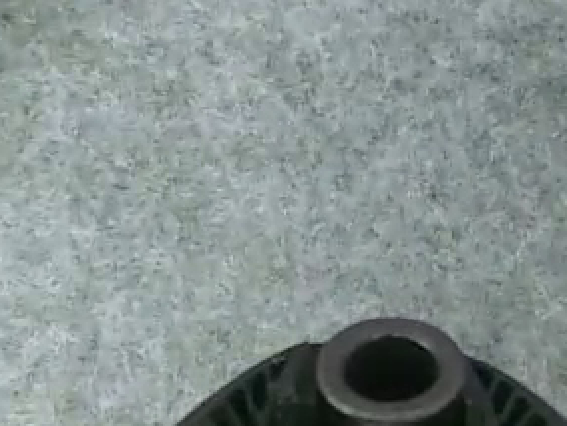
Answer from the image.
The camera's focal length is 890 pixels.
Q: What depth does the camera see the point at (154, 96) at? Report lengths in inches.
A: Roughly 10.1 inches.
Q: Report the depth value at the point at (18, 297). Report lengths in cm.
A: Estimated at 25.9 centimetres.
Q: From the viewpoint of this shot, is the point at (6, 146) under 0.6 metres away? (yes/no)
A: Yes.
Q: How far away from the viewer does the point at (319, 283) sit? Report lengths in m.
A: Depth: 0.253 metres.
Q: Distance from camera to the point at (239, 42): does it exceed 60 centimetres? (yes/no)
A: No.
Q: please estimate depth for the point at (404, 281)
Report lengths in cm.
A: The point at (404, 281) sits about 25.1 centimetres away.
